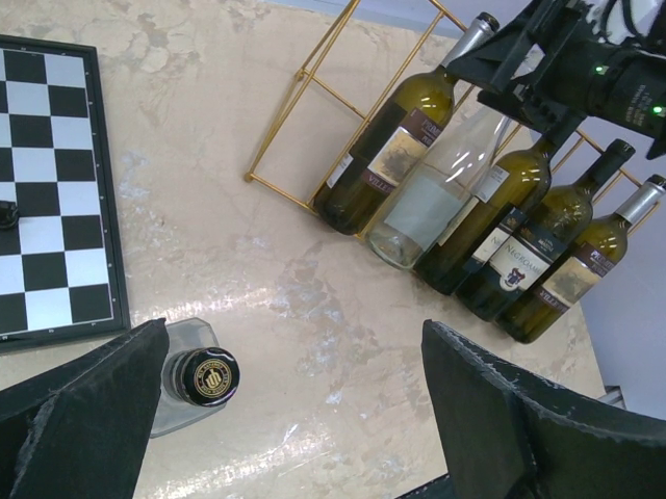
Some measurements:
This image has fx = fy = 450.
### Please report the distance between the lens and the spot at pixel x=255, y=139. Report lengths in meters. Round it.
0.58 m from the camera.

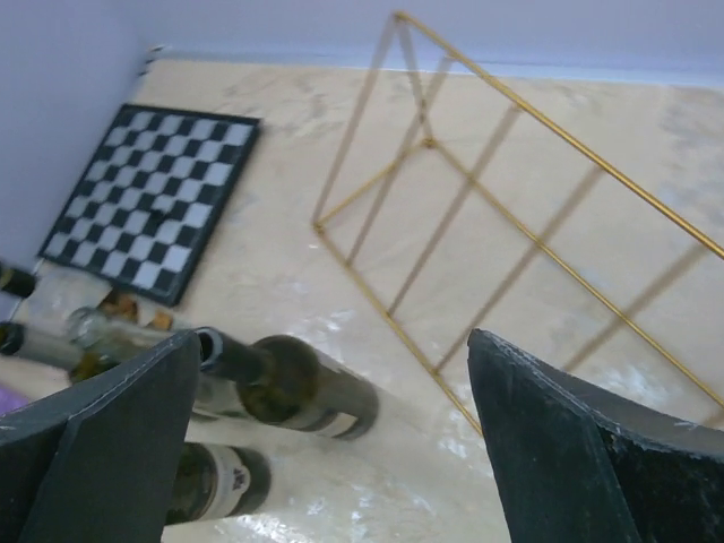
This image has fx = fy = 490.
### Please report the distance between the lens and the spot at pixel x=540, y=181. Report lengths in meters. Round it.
0.60 m from the camera.

